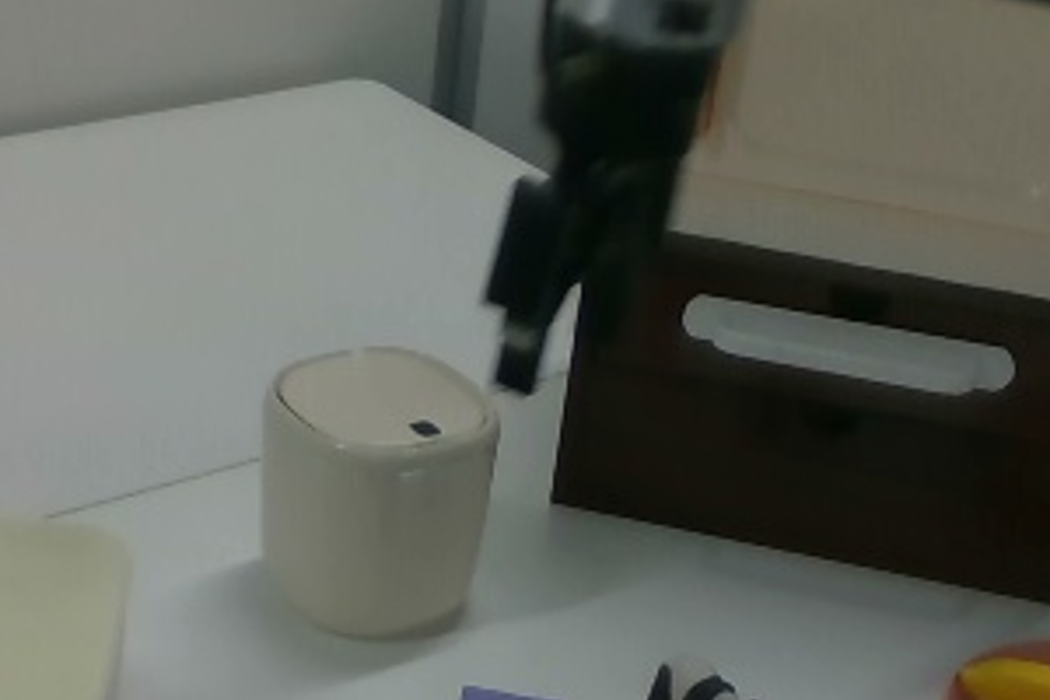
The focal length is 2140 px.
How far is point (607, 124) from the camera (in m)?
0.934
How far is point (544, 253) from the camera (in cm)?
93.4
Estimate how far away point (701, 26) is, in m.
0.910
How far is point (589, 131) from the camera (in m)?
0.939
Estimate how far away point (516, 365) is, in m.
0.979
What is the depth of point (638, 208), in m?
0.992
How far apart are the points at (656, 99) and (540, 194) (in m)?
0.065
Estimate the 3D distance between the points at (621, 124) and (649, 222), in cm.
8.8
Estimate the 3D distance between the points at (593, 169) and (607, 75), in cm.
4.3
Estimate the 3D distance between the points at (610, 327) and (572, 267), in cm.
10.2
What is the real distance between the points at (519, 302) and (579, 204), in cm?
5.2
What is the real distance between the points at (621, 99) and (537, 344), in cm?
11.7
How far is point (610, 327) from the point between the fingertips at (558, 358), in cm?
4.4
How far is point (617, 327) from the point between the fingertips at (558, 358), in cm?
4.5
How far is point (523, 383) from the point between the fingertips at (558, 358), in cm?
5.3
